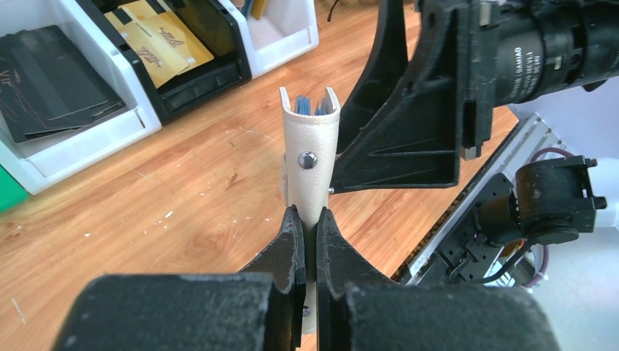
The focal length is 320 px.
I'd like the distance from the camera to pixel (x=337, y=262). I need it in inches.
Answer: Approximately 3.4 in
What's the spatial distance between pixel (x=234, y=213) and pixel (x=470, y=171) in inches?
Answer: Approximately 14.5 in
Camera distance of pixel (x=188, y=49) in inches?
Answer: Approximately 14.9 in
For this photo, is pixel (x=252, y=23) or pixel (x=85, y=245) closer to the camera?
Answer: Pixel (x=85, y=245)
Determine whether pixel (x=234, y=213) or pixel (x=291, y=95) is closer to the camera.
Answer: Pixel (x=234, y=213)
